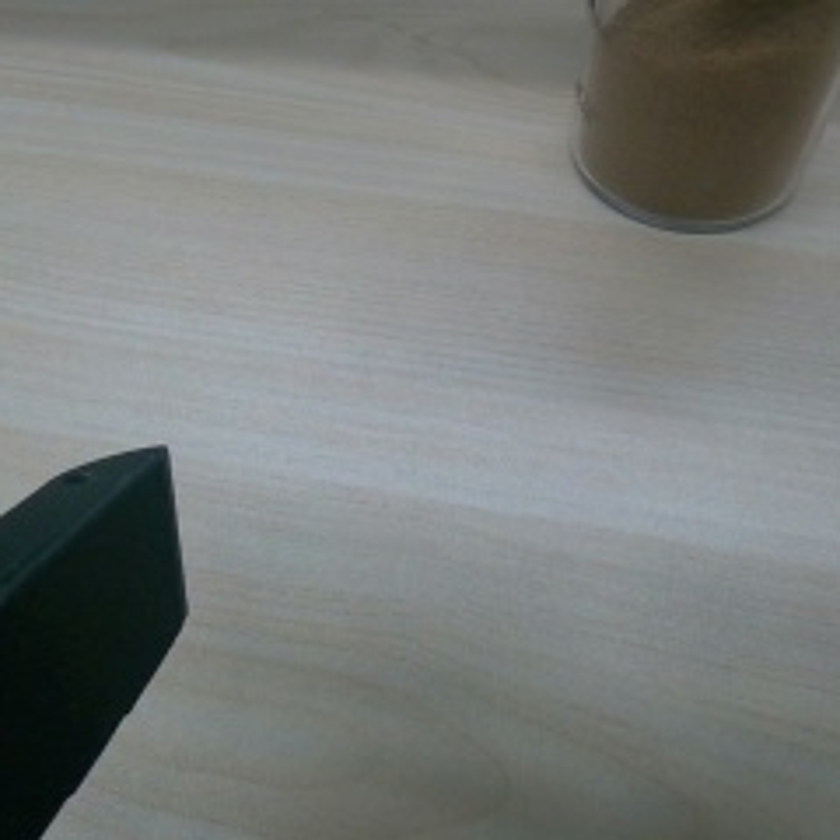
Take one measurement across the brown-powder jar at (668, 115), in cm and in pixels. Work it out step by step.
Actual size: about 5.6 cm
Edges: (582, 115), (824, 115)
Apparent size = 824 - 582 = 242 px
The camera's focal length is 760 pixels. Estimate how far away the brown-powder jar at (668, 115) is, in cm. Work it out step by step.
Depth = focal length * actual size / apparent size = 760 * 5.6 / 242 = 17.6 cm
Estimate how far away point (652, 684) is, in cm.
13.5
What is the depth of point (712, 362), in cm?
17.4
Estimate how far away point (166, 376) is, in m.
0.172
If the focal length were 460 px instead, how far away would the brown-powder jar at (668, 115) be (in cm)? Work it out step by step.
Depth = focal length * actual size / apparent size = 460 * 5.6 / 242 = 10.6 cm
